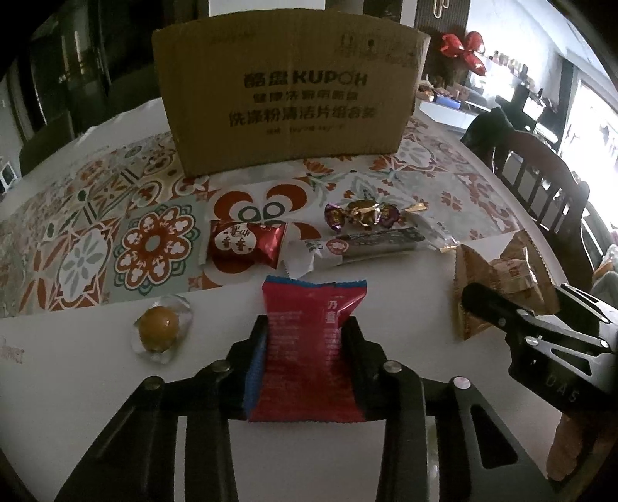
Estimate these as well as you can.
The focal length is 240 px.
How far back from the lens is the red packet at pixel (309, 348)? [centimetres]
10.1 cm.
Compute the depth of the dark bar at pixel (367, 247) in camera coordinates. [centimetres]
14.3 cm.
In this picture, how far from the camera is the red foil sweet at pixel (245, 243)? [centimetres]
13.6 cm.
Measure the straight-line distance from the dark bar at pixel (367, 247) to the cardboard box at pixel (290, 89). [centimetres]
13.7 cm.
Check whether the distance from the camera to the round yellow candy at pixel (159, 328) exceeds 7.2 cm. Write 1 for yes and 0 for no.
1
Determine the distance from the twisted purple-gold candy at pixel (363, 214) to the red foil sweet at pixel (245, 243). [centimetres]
8.1 cm.
